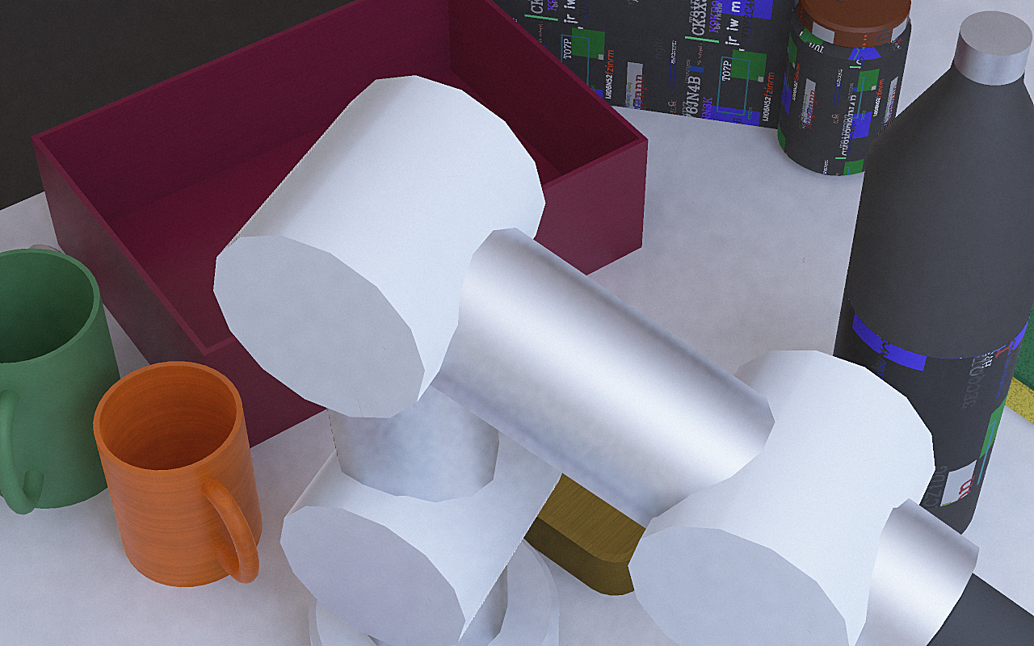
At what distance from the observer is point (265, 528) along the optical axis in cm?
101.5

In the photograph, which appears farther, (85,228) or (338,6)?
(338,6)

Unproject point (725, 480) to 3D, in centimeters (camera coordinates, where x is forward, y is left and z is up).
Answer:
(74.6, -8.1, -6.1)

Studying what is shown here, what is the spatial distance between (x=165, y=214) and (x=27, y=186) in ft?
1.647

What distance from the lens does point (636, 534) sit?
3.304 feet

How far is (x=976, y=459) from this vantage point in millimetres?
957

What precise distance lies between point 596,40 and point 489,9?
7.4cm

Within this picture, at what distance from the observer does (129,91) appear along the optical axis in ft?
5.356

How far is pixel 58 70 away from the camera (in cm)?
157.4

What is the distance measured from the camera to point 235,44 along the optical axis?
1670mm

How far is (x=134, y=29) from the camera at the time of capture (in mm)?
1594

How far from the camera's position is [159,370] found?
970mm

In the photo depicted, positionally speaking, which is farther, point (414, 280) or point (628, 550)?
point (628, 550)

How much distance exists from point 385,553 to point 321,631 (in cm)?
12.3

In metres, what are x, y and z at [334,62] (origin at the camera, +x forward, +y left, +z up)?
(1.200, 0.114, 0.163)

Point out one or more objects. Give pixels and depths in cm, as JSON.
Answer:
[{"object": "mug", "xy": [52, 382], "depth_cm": 95.7}]

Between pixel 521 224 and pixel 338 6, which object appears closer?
pixel 521 224

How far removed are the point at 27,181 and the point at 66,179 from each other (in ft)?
1.902
